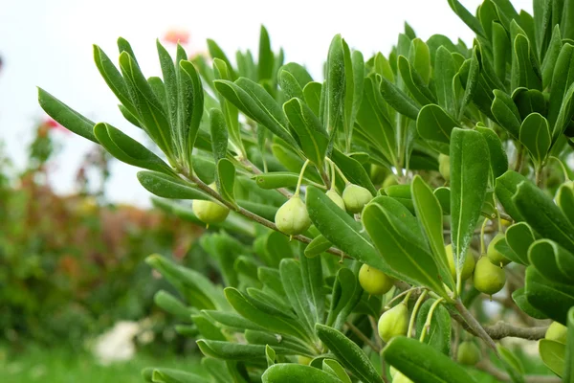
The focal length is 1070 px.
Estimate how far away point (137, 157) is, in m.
0.430
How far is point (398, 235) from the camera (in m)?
0.368
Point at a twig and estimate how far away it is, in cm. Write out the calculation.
Pixel: (253, 214)
Edge pixels: (184, 174), (348, 257)
Apparent size = √((348 − 184)² + (257 − 174)²) = 184 px
True size ≈ 7.8 cm
Distance from the camera = focal length × true size / apparent size = 1070 × 7.8 / 184 = 45.4 cm
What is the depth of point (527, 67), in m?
0.455
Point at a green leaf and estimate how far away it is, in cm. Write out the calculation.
Pixel: (466, 190)
Edge pixels: (458, 287), (472, 130)
Apparent size = √((472 − 458)² + (287 − 130)²) = 158 px
True size ≈ 5.7 cm
Distance from the camera = focal length × true size / apparent size = 1070 × 5.7 / 158 = 38.6 cm
